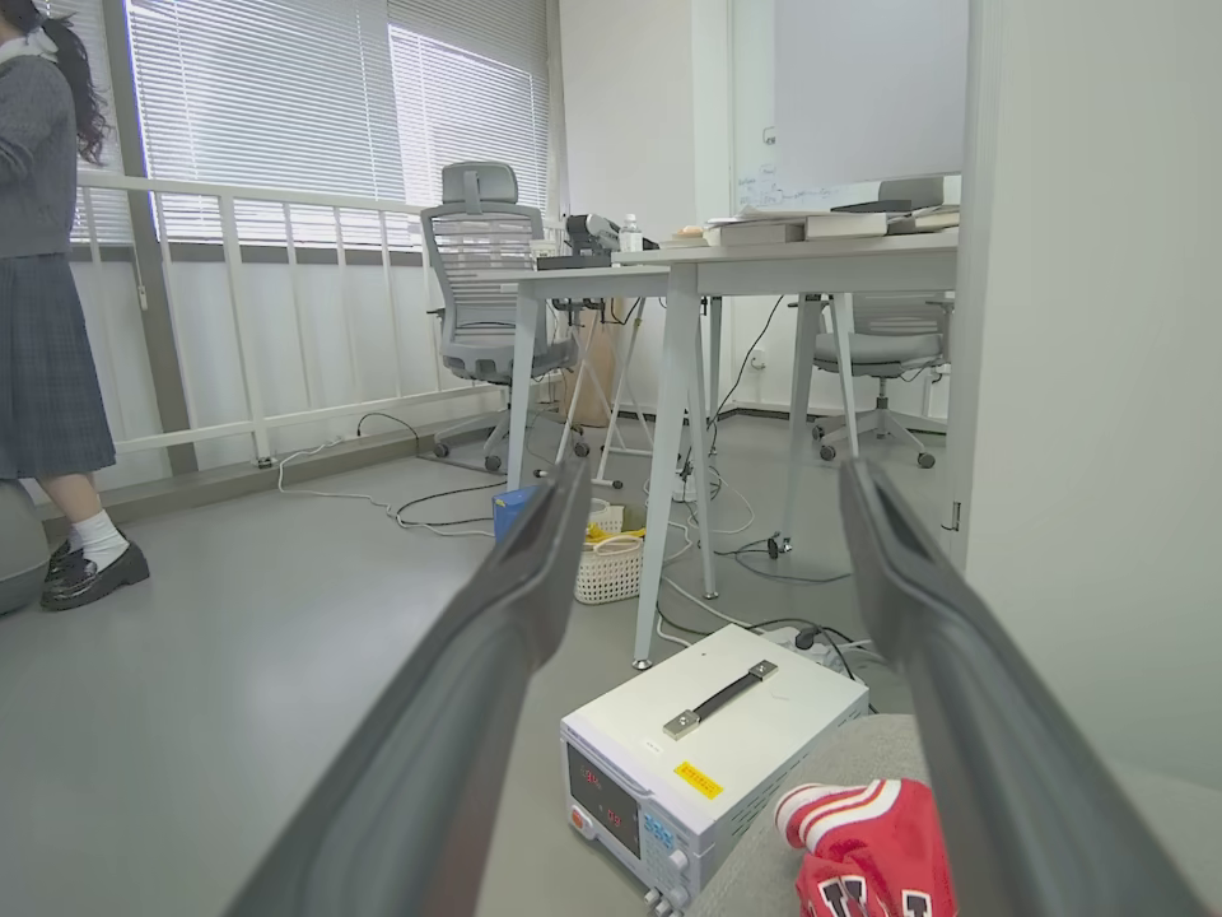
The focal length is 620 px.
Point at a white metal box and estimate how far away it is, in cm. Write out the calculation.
Position in the image: (714, 726)
Edge pixels: (597, 845), (782, 643)
Apparent span = sqrt((782 - 597)^2 + (845 - 643)^2) = 274 px
Actual span: about 36.1 cm
Distance = focal length * actual span / apparent span = 620 * 36.1 / 274 = 81.7 cm
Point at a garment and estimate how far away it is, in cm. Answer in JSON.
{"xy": [872, 846], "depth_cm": 30.3}
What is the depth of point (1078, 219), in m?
0.556
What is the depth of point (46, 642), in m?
1.293
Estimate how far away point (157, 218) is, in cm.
193.6
